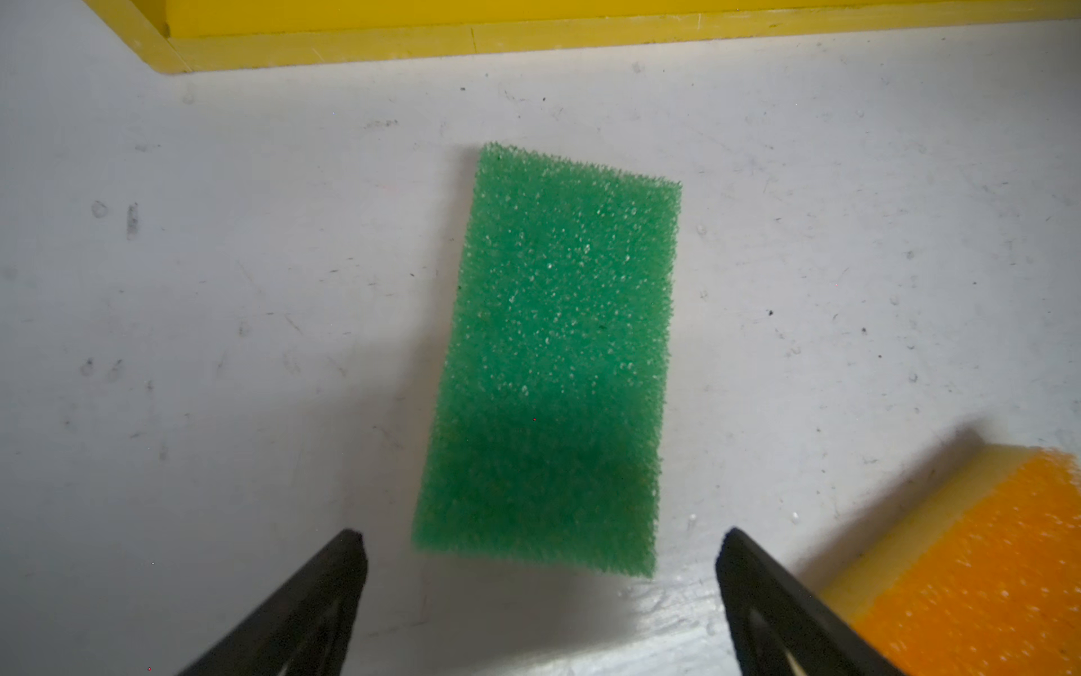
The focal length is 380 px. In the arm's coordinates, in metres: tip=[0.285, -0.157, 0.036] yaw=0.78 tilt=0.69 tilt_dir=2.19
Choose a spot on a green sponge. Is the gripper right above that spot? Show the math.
Green sponge: at (538, 484)
Spot straight below the gripper: (529, 534)
Error right in the image ≈ 0.003 m
Error up in the image ≈ 0.013 m
Image right, in the arm's axes = (cos(yaw), sin(yaw)) = (cos(0.78), sin(0.78)) = (0.711, 0.703)
Image up, in the arm's axes = (-sin(yaw), cos(yaw)) = (-0.703, 0.711)
Move = error right * image right + error up * image up = 0.003 * (0.711, 0.703) + 0.013 * (-0.703, 0.711) = (-0.007, 0.011) m
Target = tip + move = (0.285, -0.157) + (-0.007, 0.011) = (0.278, -0.146) m
Length of the move = sqrt((-0.007)^2 + 0.011^2) = 0.013 m
Lined up (within 0.02 m)? 0.013 < 0.02, so yes
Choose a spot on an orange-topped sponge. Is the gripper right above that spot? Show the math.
Orange-topped sponge: at (963, 595)
Spot straight below the gripper: (529, 534)
Error right in the image ≈ 0.132 m
Error up in the image ≈ -0.021 m
Image right, in the arm's axes = (cos(yaw), sin(yaw)) = (cos(0.78), sin(0.78)) = (0.711, 0.703)
Image up, in the arm's axes = (-sin(yaw), cos(yaw)) = (-0.703, 0.711)
Move = error right * image right + error up * image up = 0.132 * (0.711, 0.703) + (-0.021) * (-0.703, 0.711) = (0.109, 0.078) m
Target = tip + move = (0.285, -0.157) + (0.109, 0.078) = (0.394, -0.079) m
Length of the move = sqrt(0.109^2 + 0.078^2) = 0.134 m
Lined up (within 0.02 m)? 0.134 >= 0.02, so no
